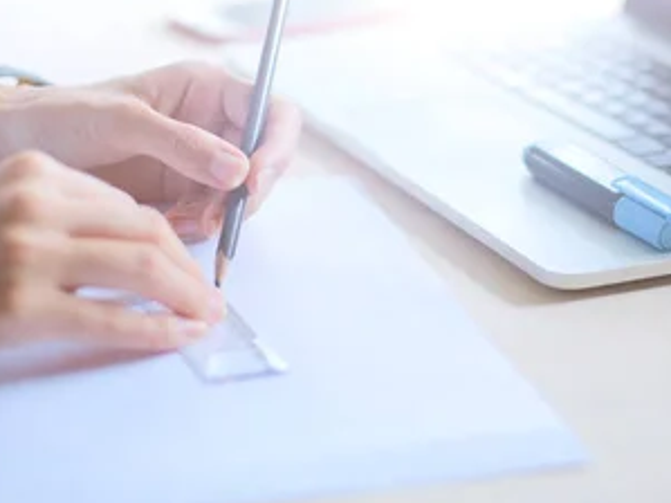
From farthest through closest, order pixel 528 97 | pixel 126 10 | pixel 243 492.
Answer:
pixel 126 10, pixel 528 97, pixel 243 492

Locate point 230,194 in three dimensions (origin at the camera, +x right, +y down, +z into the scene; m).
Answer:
(-0.06, -0.03, 0.84)

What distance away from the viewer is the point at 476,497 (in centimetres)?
62

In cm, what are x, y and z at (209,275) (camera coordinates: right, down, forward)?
(-6, 1, 81)

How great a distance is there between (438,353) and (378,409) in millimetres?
66

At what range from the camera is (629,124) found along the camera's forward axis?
3.34 feet

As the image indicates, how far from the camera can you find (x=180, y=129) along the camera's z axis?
0.83 meters

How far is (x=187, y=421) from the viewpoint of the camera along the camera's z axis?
67cm

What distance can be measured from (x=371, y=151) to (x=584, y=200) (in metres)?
0.15

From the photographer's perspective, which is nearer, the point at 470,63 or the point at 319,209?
the point at 319,209

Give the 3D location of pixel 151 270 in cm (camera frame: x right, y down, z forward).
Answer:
(-8, 1, 71)

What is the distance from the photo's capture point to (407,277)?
0.82 meters

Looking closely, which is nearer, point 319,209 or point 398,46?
point 319,209

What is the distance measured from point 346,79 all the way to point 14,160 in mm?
407

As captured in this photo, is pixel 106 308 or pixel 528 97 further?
pixel 528 97

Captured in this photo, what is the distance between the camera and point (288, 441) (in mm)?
652

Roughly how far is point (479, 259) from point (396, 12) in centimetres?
47

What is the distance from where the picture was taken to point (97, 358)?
28.1 inches

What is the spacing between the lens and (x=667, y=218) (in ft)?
2.68

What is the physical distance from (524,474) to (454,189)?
29 centimetres

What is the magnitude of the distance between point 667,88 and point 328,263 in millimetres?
368

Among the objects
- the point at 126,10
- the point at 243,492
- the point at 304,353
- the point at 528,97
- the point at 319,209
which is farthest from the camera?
the point at 126,10

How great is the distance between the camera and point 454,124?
1014mm
